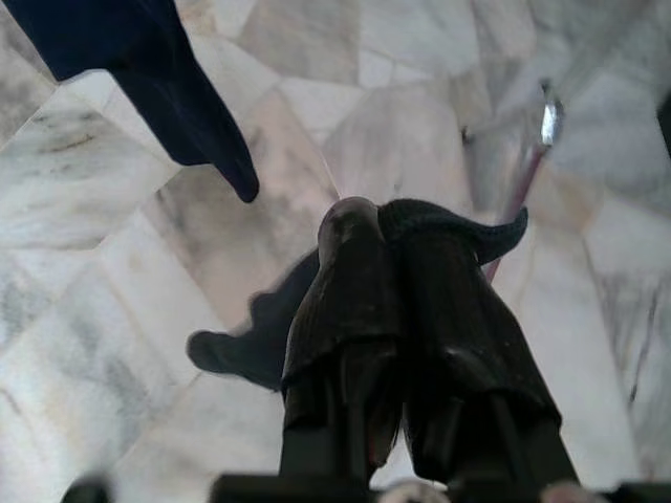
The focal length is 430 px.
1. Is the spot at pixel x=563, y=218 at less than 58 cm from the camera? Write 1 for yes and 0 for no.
0
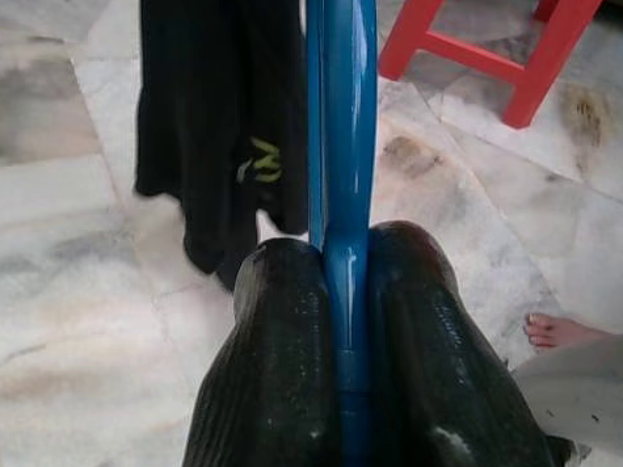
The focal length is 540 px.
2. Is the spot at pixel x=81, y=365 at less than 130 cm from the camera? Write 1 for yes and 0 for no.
1
